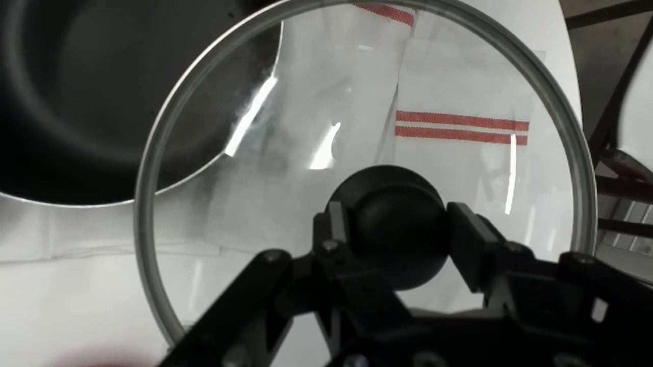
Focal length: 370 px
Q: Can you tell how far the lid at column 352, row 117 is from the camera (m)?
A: 0.358 m
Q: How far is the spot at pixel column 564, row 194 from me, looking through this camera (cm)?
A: 40.3 cm
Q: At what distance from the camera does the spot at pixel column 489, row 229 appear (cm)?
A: 14.3 cm
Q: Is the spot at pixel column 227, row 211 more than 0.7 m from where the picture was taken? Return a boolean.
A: false
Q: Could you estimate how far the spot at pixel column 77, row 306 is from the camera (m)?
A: 0.339 m
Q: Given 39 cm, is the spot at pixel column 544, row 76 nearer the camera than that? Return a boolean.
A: true
